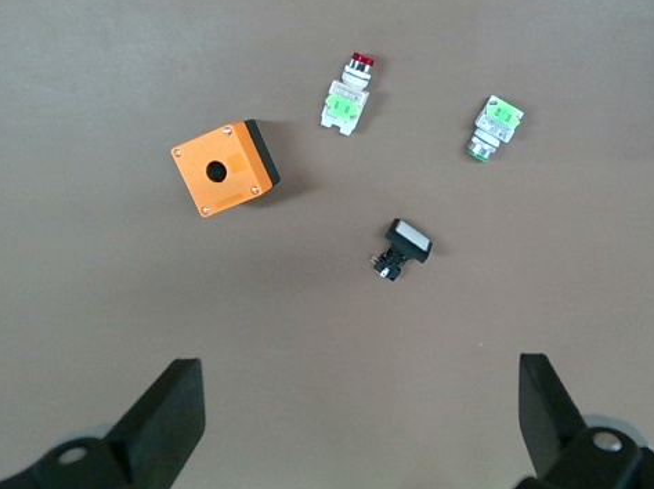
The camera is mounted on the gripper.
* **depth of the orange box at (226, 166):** 53.1 cm
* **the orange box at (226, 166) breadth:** 8.7 cm
